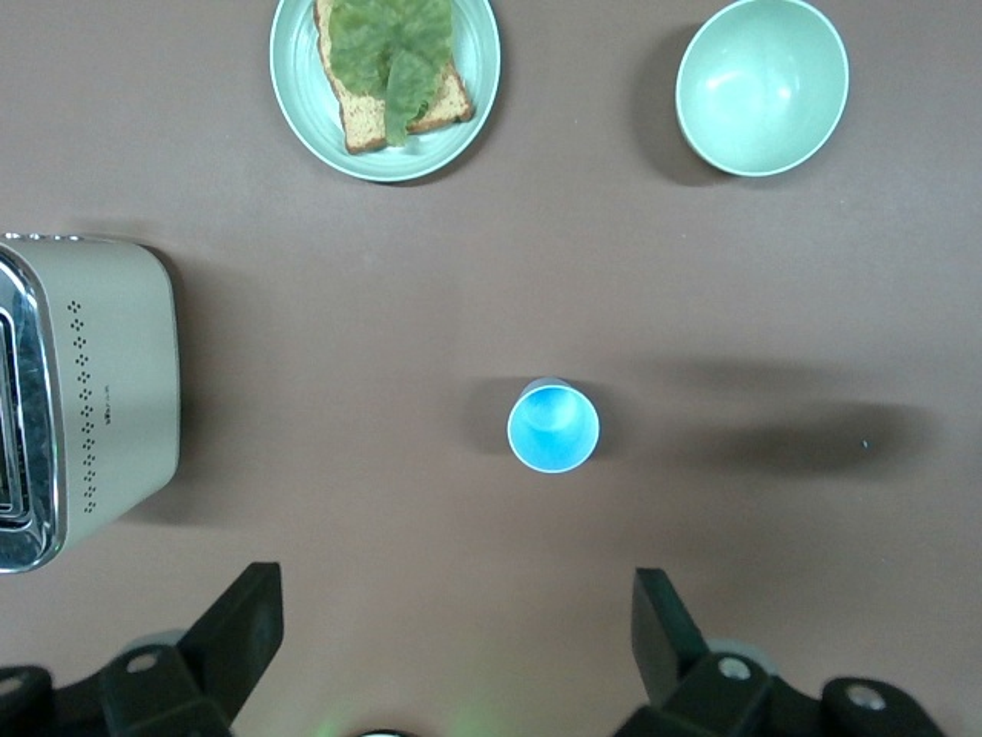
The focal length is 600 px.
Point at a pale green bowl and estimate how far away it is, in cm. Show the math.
Location: (761, 88)
Opposite edges: (677, 88), (847, 88)
Size in pixels = 847 - 677 = 170 px
Physical size ≈ 13.3 cm
Depth = focal length × physical size / size in pixels = 600 × 13.3 / 170 = 46.9 cm
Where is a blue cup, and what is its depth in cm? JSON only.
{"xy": [554, 423], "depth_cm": 57.7}
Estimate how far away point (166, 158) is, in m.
0.550
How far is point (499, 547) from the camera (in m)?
0.617
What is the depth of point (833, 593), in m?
0.613
